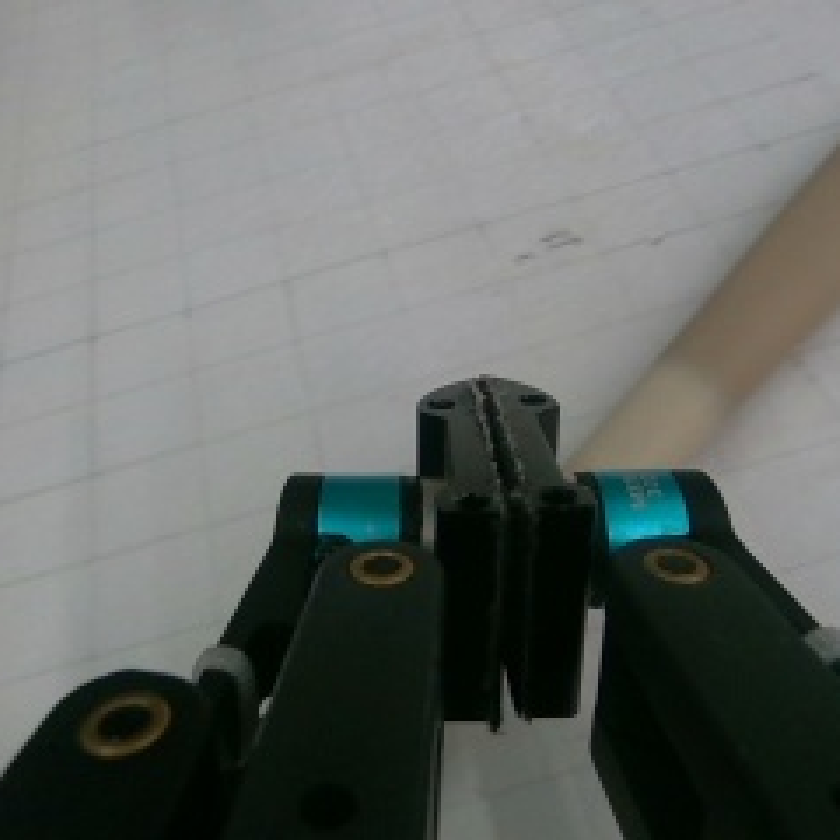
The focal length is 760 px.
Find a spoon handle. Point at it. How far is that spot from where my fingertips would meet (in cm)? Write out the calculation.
Where the fingertips would meet: pixel (462, 463), depth ≈ 11.2 cm
Spoon handle: pixel (817, 225), depth ≈ 14.9 cm
Forward = object depth − fingertip depth = 14.9 − 11.2 = 3.7 cm
Right of the fingertips ≈ 7.3 cm
Down from the fingertips ≈ -4.5 cm
Distance = √(forward² + right² + down²) = √(3.7² + 7.3² + (-4.5)²) = 9.3 cm
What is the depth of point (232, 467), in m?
0.151
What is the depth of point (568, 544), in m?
0.071
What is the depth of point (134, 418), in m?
0.163
